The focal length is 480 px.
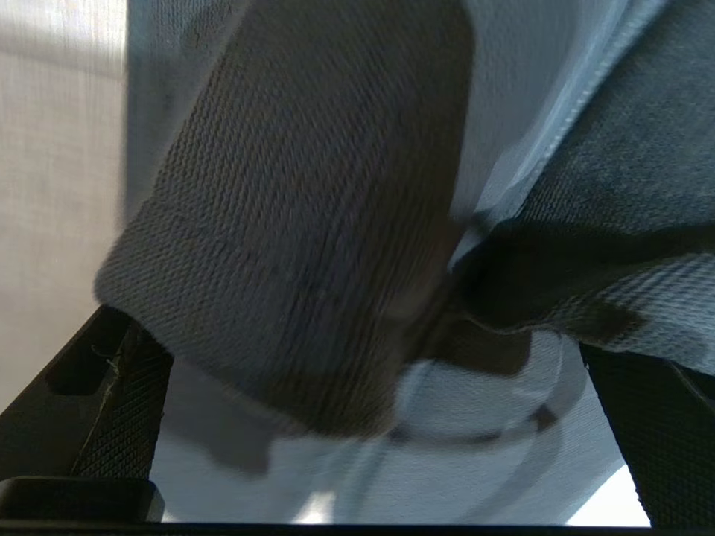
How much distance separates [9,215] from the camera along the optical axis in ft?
0.466

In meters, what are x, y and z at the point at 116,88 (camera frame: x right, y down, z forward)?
(-0.064, -0.048, 0.125)

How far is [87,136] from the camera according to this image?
5.14 inches

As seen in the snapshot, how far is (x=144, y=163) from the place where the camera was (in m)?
0.134

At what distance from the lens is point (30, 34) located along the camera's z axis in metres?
0.118

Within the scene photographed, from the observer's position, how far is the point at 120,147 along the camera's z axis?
0.432 feet

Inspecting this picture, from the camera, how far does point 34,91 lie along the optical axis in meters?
0.125

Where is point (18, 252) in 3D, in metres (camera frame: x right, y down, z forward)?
(-0.108, -0.005, 0.148)

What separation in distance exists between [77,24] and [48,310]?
0.303ft

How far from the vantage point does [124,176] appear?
0.446ft

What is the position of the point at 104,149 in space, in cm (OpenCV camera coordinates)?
(-7.1, -3.3, 13.2)

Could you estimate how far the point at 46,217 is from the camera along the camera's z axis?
0.142 meters

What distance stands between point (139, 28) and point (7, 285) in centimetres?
9.7

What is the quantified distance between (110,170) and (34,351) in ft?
0.259

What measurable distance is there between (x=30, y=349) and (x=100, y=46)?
4.31 inches

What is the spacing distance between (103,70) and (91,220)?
0.146ft

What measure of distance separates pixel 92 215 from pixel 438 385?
0.116m

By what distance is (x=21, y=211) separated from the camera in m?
0.141
